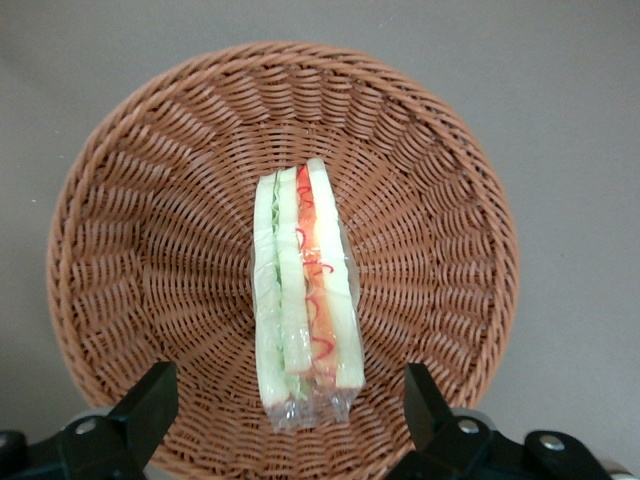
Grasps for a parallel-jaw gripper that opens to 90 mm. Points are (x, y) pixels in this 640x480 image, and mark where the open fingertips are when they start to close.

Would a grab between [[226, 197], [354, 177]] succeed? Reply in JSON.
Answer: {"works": false, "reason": "off_balance"}

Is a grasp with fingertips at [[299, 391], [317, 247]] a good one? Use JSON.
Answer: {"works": false, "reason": "finger_hits_object"}

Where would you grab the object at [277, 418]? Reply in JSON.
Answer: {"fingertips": [[229, 317], [383, 304]]}

